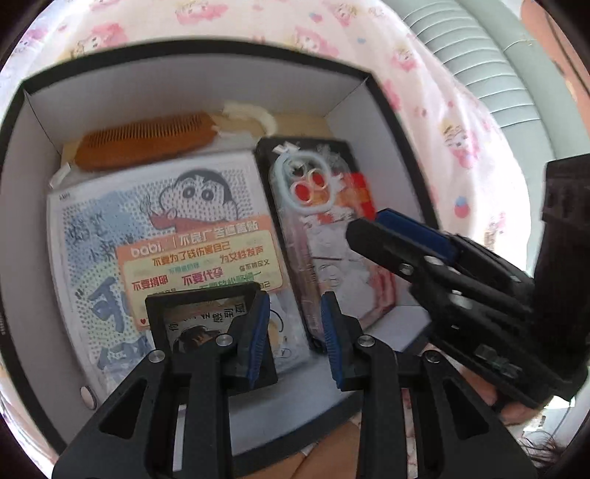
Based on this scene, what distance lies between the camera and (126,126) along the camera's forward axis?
126 mm

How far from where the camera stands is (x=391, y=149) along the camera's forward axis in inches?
7.36

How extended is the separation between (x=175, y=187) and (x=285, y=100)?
0.384 feet

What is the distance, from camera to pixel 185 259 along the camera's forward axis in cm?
13.7

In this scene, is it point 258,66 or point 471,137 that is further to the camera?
point 471,137

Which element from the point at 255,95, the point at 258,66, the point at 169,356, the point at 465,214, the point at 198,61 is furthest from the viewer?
the point at 465,214

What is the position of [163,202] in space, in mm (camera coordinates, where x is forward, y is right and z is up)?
(133, -86, 25)

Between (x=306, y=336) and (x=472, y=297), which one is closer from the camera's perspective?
(x=472, y=297)

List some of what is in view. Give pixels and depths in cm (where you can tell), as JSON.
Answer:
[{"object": "brown comb", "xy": [148, 142], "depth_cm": 13.8}, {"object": "clear phone case", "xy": [313, 206]}, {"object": "grey-green padded headboard", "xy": [479, 55]}, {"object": "cartoon sheet", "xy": [122, 228], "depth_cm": 11.8}, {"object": "sticker card", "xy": [199, 258], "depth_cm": 14.1}, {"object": "black box", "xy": [207, 55], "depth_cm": 9.6}]

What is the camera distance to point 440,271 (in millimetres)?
88

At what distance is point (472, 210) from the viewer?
276 millimetres

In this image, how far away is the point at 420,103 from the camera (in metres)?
0.296

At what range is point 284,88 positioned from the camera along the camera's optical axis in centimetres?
15.4

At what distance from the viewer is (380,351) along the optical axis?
0.235 feet

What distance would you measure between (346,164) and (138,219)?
18.9cm

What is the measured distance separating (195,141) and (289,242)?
0.111m

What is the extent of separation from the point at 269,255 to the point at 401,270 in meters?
0.093

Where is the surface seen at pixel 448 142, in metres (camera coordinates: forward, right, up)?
(0.291, 0.262, 0.165)
